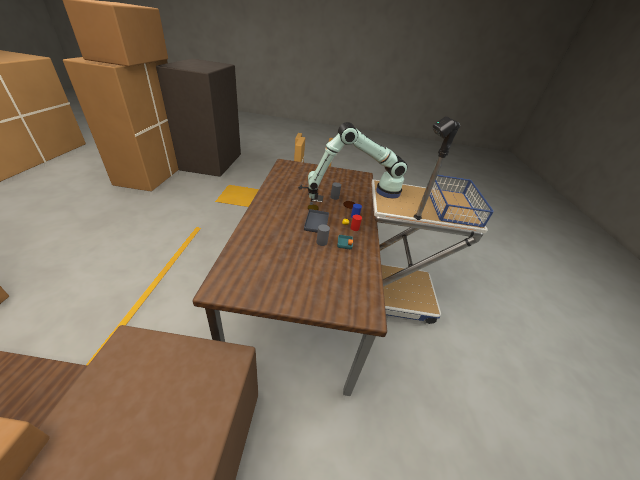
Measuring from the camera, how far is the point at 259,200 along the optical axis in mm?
1969

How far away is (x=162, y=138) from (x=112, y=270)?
1.828 m

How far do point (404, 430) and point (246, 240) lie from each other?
1471 mm

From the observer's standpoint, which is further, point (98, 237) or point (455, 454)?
point (98, 237)

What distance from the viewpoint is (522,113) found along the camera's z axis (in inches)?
226.99

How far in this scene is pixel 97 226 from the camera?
9.032ft

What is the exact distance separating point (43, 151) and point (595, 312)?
6487mm

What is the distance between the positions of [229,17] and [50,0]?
142.70 inches

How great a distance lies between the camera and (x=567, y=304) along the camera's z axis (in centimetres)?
263.9

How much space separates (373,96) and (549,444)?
601.2cm

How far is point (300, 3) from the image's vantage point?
5.078 metres

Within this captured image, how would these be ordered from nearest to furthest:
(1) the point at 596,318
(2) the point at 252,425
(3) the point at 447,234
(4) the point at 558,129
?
1. (2) the point at 252,425
2. (1) the point at 596,318
3. (3) the point at 447,234
4. (4) the point at 558,129

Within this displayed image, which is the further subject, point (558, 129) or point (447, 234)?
point (558, 129)

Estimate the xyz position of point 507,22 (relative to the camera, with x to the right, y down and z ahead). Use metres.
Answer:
(3.343, -3.878, 4.925)

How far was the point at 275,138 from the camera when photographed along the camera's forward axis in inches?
206.22

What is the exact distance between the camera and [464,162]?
537.4cm

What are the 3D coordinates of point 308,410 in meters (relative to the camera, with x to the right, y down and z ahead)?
(-0.070, 1.035, 1.677)

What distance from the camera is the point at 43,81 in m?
3.429

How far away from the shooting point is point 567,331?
238.1cm

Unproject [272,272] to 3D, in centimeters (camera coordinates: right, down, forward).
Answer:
(-24.7, 16.9, 143.9)

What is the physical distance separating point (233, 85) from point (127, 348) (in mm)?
3602

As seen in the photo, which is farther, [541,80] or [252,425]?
[541,80]

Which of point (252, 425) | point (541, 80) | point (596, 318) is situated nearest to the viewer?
point (252, 425)
